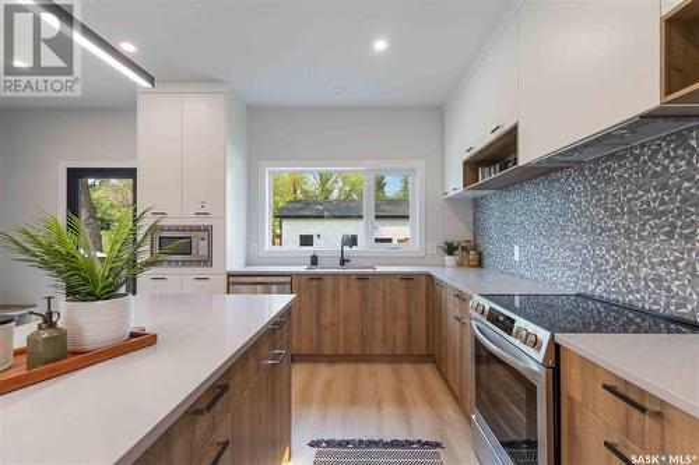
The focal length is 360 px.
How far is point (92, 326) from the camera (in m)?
1.001
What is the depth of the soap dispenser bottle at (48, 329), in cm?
89.2
